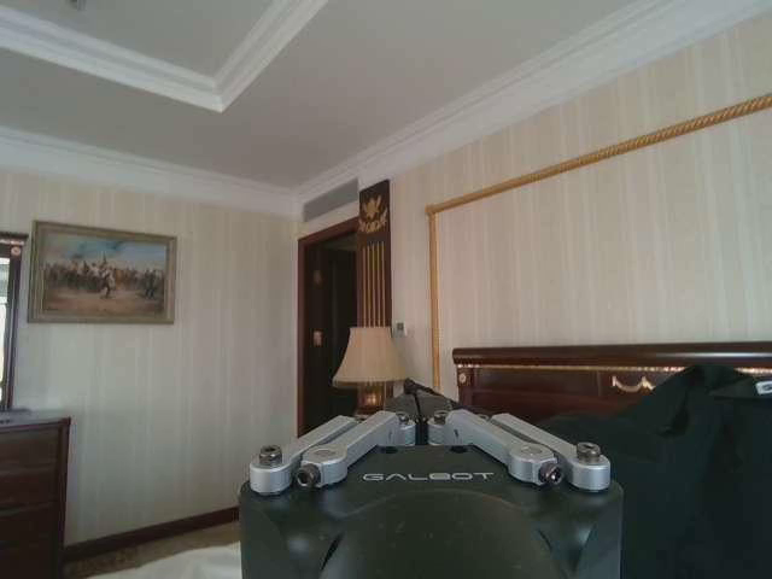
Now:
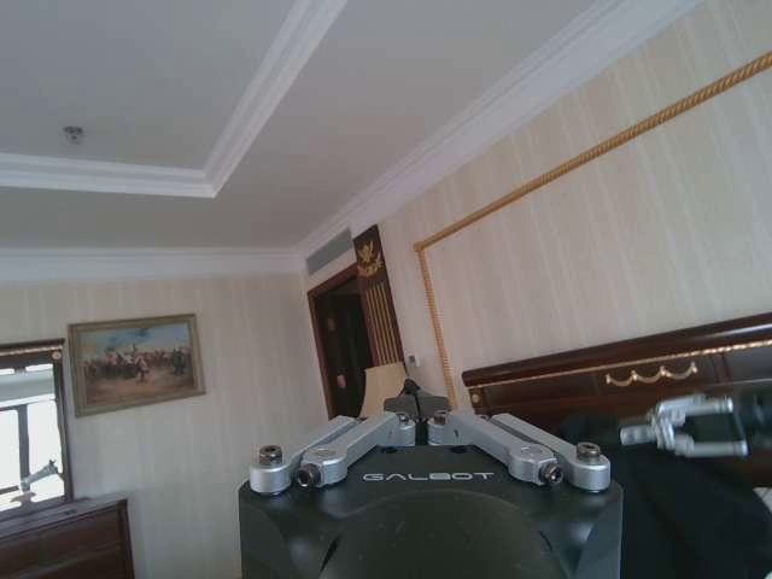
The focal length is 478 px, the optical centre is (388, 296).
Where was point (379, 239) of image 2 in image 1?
[388, 195]
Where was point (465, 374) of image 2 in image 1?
[455, 351]
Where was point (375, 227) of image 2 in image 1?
[387, 182]
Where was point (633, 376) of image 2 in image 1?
[643, 384]
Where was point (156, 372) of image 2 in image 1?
[123, 290]
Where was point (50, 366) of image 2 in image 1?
[6, 261]
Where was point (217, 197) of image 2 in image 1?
[224, 112]
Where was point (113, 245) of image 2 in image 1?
[99, 145]
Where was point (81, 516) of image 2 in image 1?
[17, 428]
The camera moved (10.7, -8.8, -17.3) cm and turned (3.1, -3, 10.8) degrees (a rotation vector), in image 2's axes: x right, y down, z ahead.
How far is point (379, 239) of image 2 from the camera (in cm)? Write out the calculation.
Same point in image 1: (388, 195)
Lens distortion: small
Corrected for the turn = (388, 195) rotated by (-3.1, 3, -10.8) degrees = (396, 221)
Shift in y = 221 − 239 = -18 px
Pixels from centre = 221 − 296 = -75 px
Depth = (focal length × move down − pixels from centre × move ahead) / shift = (478 × (-8.8) − (-75) × (-17.3)) / (-18) = (-4206.4 − 1297.5) / (-18) = -5503.9 / (-18) = 305.8 cm
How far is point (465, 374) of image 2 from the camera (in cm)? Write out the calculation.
Same point in image 1: (455, 351)
Lens distortion: small
Corrected for the turn = (455, 351) rotated by (-3.1, 3, -10.8) degrees = (493, 362)
Shift in x = 493 − 465 = 28 px
Pixels from centre = 493 − 388 = 105 px
Depth = (focal length × move right − pixels from centre × move ahead) / shift = (478 × 10.7 − 105 × (-17.3)) / 28 = (5114.6 − (-1816.5)) / 28 = 6931.1 / 28 = 247.5 cm
